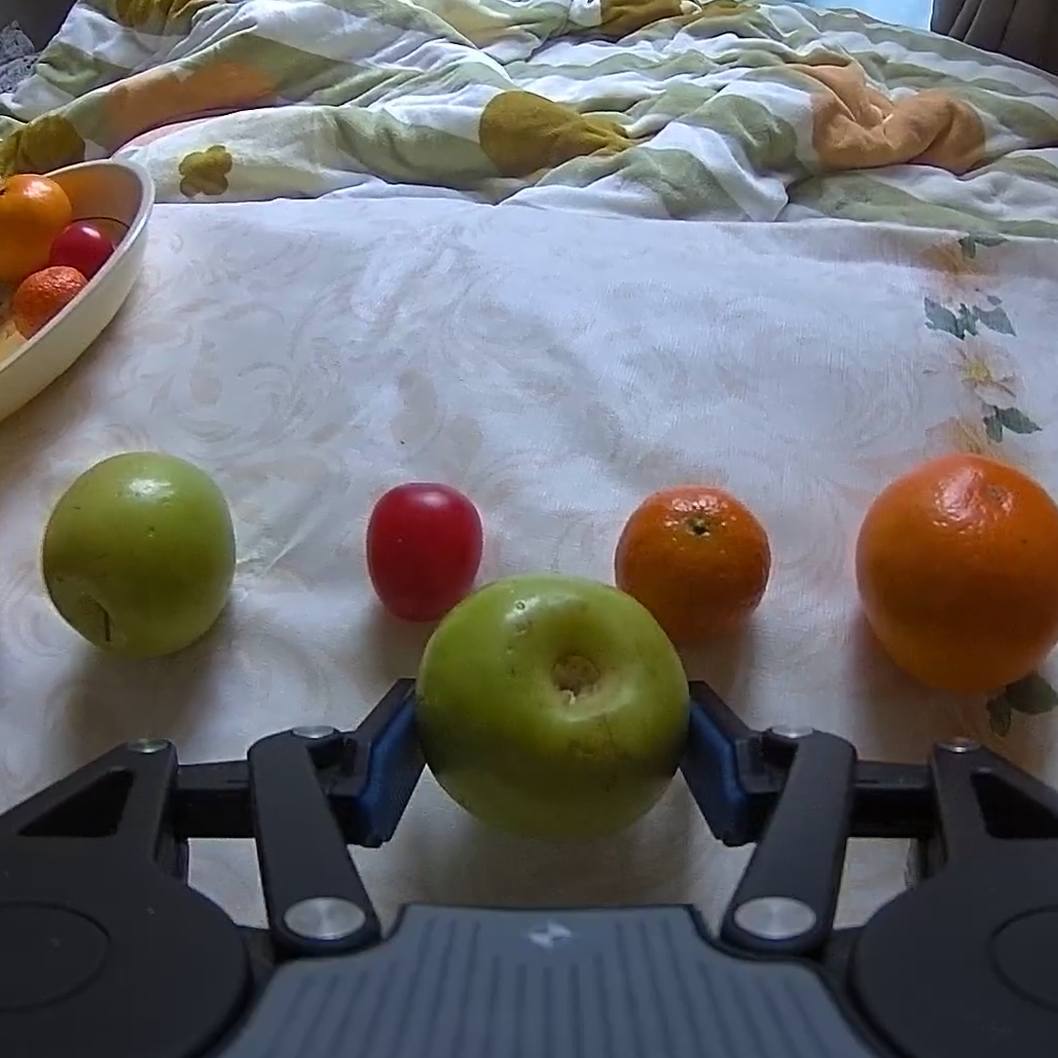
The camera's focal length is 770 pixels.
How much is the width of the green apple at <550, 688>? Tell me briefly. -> Looks like 4cm.
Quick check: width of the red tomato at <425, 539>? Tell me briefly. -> About 3cm.
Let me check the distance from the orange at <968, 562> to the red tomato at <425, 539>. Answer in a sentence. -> They're about 12cm apart.
